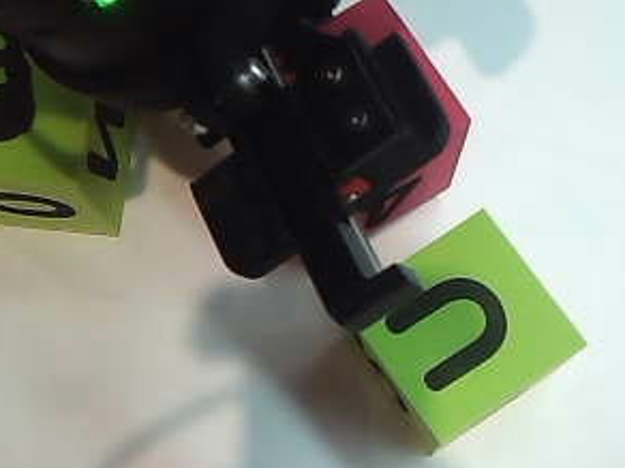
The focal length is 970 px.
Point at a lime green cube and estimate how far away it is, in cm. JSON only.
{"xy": [484, 332], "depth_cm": 27.8}
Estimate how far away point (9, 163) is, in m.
0.292
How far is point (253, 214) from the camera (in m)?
0.220
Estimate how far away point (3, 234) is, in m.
0.341
